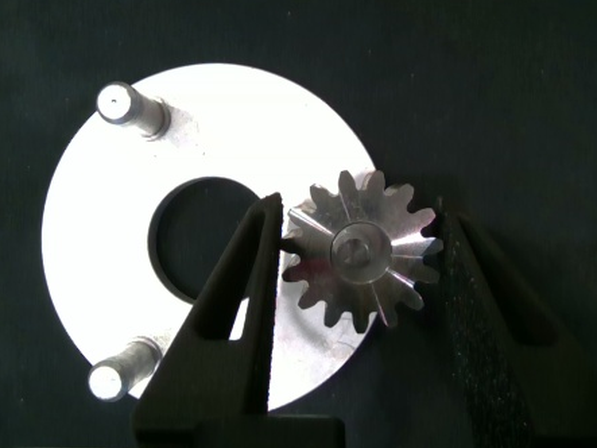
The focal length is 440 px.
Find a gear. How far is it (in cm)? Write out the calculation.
Position in the image: (357, 243)
Edge pixels: (289, 252), (437, 252)
Apparent size = 437 - 289 = 148 px
True size ≈ 4.2 cm
Distance from the camera = focal length * true size / apparent size = 440 * 4.2 / 148 = 12.5 cm
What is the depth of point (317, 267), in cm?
12.3
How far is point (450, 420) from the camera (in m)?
0.174
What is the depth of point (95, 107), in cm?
17.6
